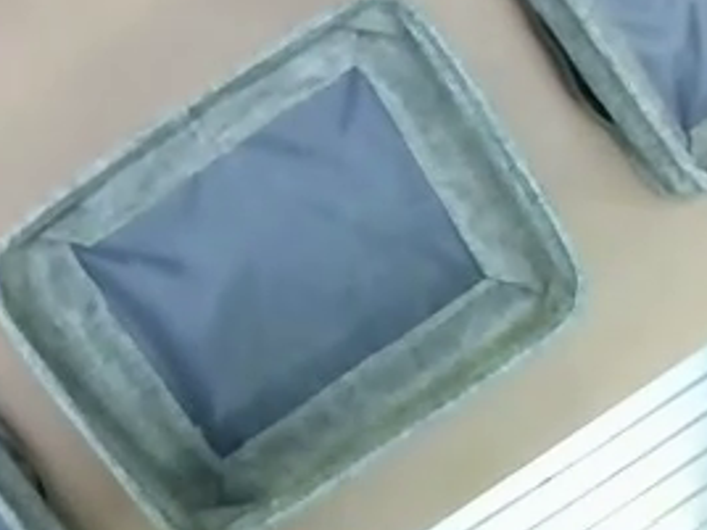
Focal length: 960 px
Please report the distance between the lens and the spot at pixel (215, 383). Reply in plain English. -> In camera coordinates, the spot at pixel (215, 383) has a depth of 23.2 in.
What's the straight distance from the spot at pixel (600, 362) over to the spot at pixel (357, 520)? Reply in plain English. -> A string stretched from the spot at pixel (600, 362) to the spot at pixel (357, 520) would measure 7.5 in.
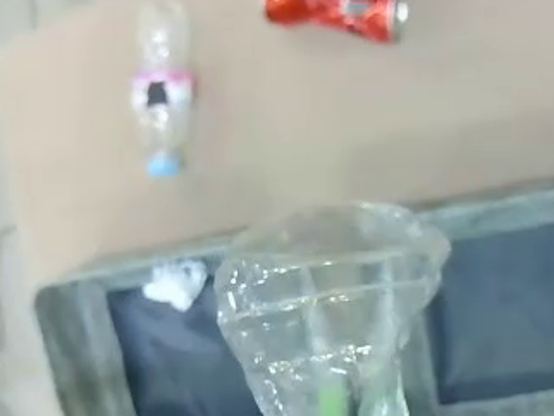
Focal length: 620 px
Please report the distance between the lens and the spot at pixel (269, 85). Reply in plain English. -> In camera coordinates, the spot at pixel (269, 85) has a depth of 23.6 in.
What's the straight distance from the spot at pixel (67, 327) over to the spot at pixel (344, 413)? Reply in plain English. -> A string stretched from the spot at pixel (67, 327) to the spot at pixel (344, 413) would measure 24.3 in.
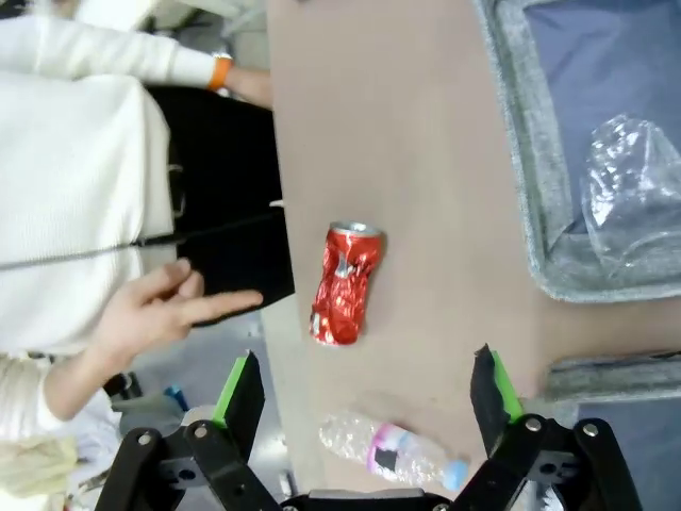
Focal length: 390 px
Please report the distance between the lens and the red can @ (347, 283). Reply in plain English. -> In camera coordinates, the red can @ (347, 283) has a depth of 14.9 in.
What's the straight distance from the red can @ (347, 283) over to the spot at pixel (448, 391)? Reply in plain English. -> A string stretched from the red can @ (347, 283) to the spot at pixel (448, 391) would measure 5.9 in.
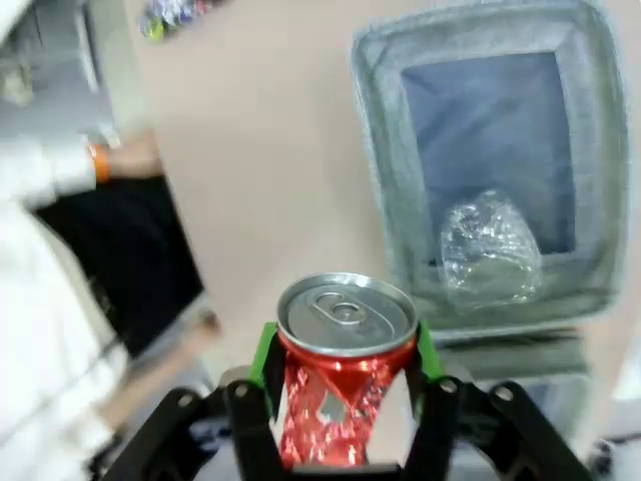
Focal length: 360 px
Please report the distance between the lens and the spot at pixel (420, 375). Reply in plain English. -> In camera coordinates, the spot at pixel (420, 375) has a depth of 4.5 in.
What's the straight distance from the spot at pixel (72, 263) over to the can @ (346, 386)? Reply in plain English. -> A string stretched from the spot at pixel (72, 263) to the can @ (346, 386) would measure 16.6 in.
